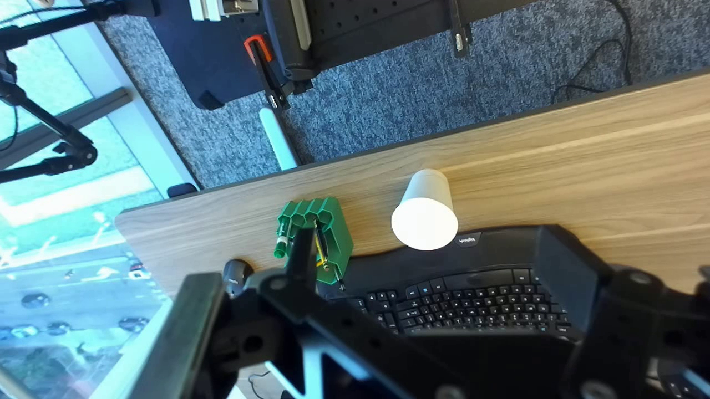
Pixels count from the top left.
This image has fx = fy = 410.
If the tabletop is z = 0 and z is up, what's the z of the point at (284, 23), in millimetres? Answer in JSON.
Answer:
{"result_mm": 44}
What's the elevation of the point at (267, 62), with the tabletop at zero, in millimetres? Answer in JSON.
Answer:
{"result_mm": 19}
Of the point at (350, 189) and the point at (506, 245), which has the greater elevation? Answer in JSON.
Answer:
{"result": "point at (506, 245)"}
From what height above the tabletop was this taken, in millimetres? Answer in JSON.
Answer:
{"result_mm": 545}
